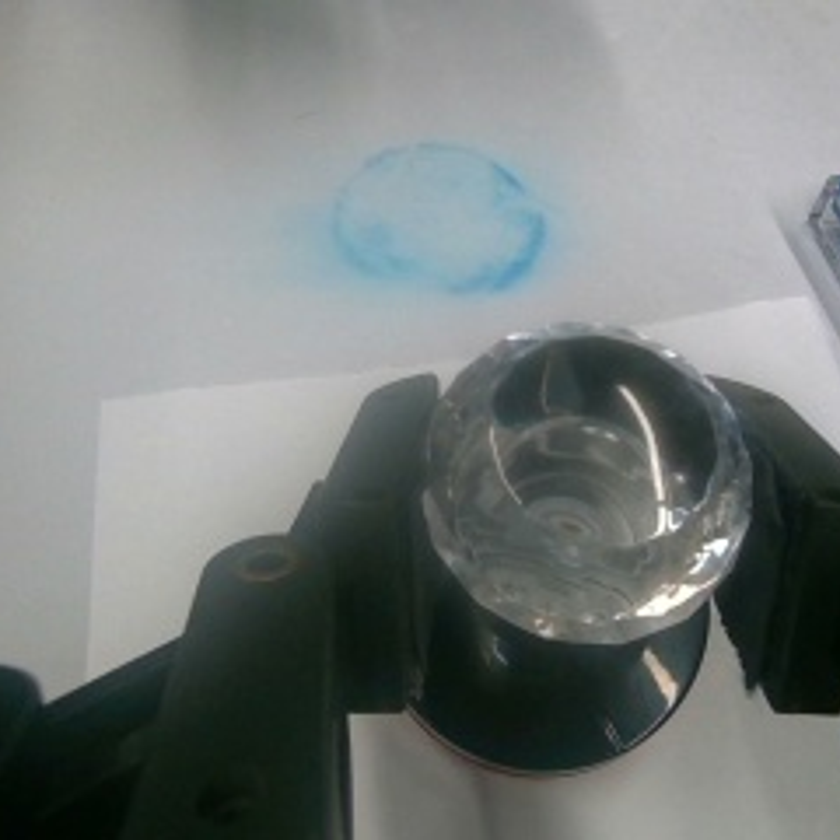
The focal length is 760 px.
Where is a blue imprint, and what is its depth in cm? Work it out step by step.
Location: (439, 218)
Endpoints: (336, 196), (542, 236)
Apparent span = sqrt((542 - 336)**2 + (236 - 196)**2) = 210 px
True span ~ 4.9 cm
Distance = focal length * true span / apparent span = 760 * 4.9 / 210 = 17.7 cm
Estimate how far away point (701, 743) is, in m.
0.12
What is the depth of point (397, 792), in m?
0.12
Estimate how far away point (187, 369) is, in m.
0.15
